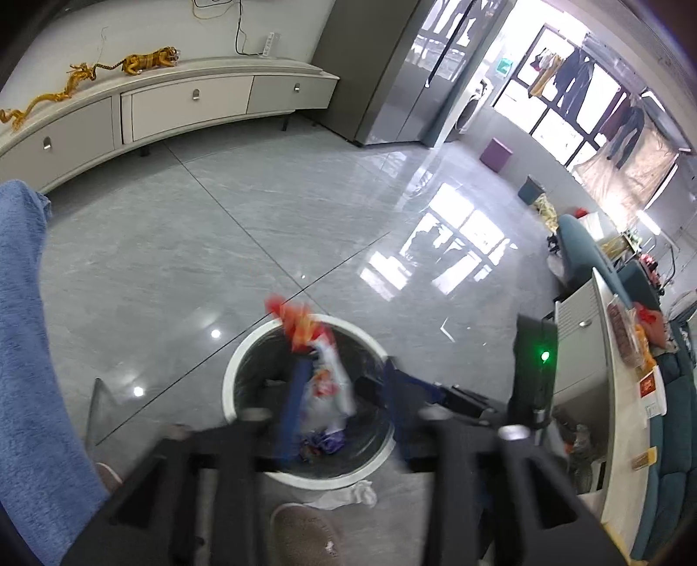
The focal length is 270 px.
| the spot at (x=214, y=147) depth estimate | 40 inches |
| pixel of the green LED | (x=543, y=357) |
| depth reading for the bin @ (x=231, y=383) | 12 inches |
